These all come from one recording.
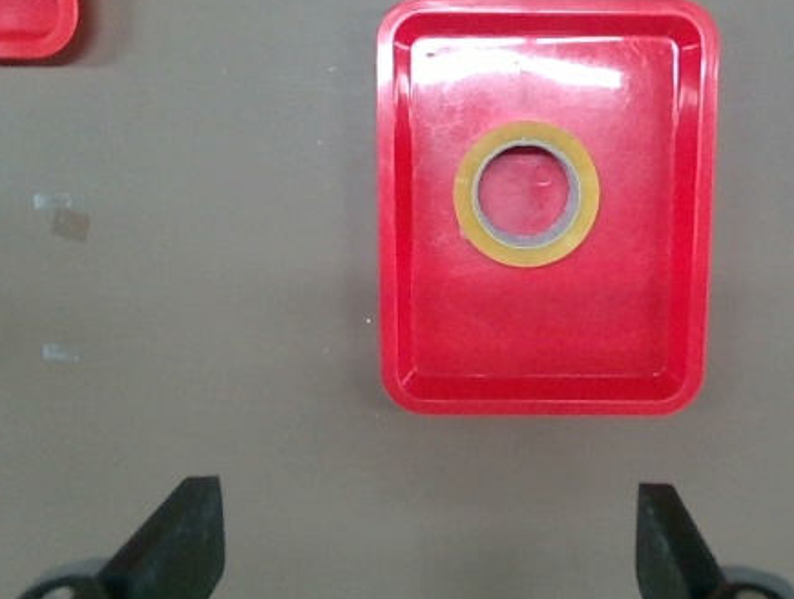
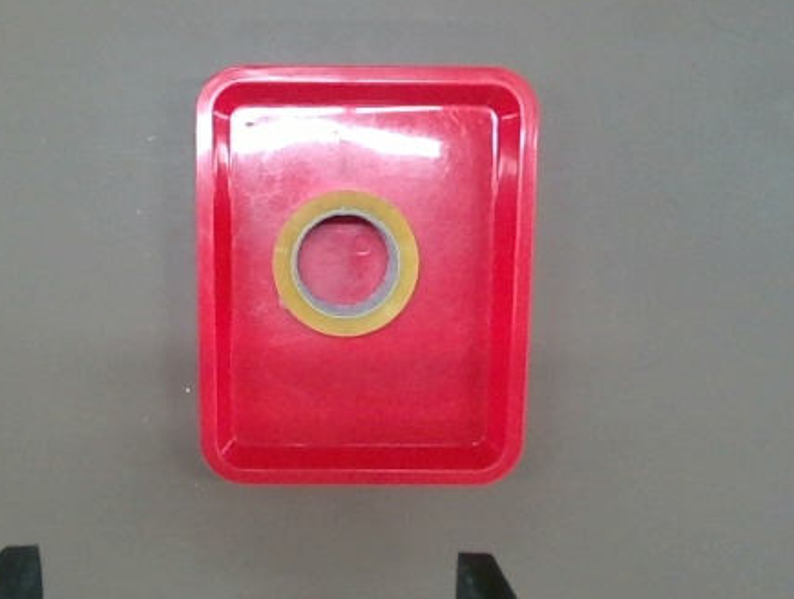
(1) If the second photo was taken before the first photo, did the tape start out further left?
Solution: yes
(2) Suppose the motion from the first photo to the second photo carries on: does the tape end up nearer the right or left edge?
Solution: left
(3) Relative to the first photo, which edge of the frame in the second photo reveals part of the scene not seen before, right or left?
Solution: right
